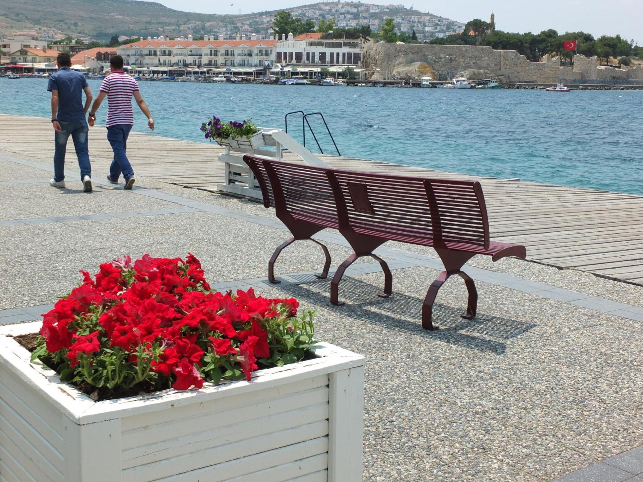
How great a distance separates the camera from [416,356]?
435 centimetres

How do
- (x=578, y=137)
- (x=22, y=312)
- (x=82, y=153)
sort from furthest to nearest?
(x=578, y=137) > (x=82, y=153) > (x=22, y=312)

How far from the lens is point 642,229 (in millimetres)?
8750

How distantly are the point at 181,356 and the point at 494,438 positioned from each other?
164 cm

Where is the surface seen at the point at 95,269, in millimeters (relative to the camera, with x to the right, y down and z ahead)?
(-1740, 222, 6152)

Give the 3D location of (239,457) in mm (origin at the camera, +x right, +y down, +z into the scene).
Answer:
(-228, 605, 2229)

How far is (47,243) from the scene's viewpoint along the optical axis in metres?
6.98

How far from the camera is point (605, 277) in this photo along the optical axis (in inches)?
253

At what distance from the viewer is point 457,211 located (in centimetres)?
490

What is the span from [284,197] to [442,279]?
1.60m

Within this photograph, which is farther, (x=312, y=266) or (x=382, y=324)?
(x=312, y=266)

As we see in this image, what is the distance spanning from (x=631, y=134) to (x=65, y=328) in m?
54.1

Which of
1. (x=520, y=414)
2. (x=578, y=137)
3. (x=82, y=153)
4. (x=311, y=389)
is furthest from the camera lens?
(x=578, y=137)

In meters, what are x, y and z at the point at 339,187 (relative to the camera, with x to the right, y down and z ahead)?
(0.12, -0.36, 5.43)

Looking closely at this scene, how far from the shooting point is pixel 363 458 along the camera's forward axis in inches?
124

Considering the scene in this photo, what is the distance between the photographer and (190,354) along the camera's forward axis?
2277 millimetres

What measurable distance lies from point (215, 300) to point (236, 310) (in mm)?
96

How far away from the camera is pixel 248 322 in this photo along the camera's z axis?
8.32ft

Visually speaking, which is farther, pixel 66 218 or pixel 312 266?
pixel 66 218

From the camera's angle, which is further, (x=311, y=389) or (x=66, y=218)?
(x=66, y=218)

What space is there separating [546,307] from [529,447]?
233 cm

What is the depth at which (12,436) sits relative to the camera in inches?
92.5

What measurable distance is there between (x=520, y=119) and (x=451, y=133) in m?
20.8
